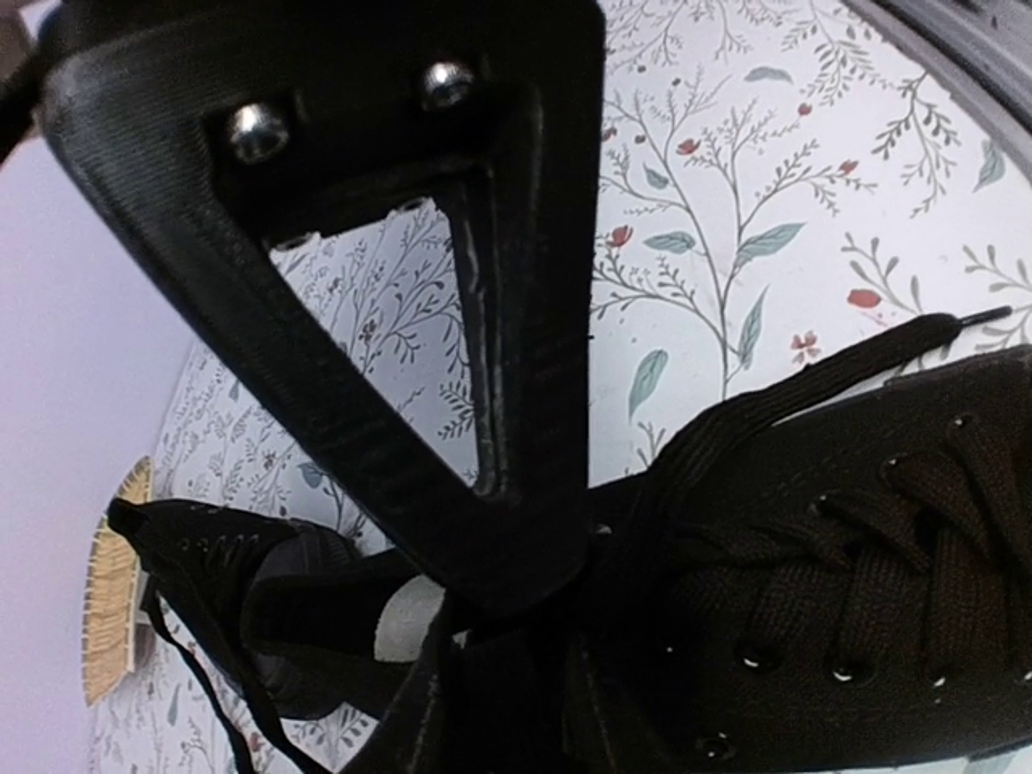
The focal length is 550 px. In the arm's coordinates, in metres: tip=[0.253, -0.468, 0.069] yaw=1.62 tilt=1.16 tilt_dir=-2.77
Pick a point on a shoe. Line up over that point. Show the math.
Shoe: pixel (836, 621)
Going straight down, the gripper lands at: (513, 657)
Gap right in the picture ≈ 0.057 m
Gap up in the picture ≈ -0.002 m
Picture right, in the arm's axes = (cos(yaw), sin(yaw)) = (cos(1.62), sin(1.62)) = (-0.049, 0.999)
Picture up, in the arm's axes = (-sin(yaw), cos(yaw)) = (-0.999, -0.049)
Move = gap right × picture right + gap up × picture up = 0.057 × (-0.049, 0.999) + (-0.002) × (-0.999, -0.049) = (-0.001, 0.057) m
New position = tip + move = (0.253, -0.468) + (-0.001, 0.057) = (0.252, -0.411) m
Distance to move = √((-0.001)² + 0.057²) = 0.057 m
Already lined up (within 0.02 m)? 0.057 ≥ 0.02, so no
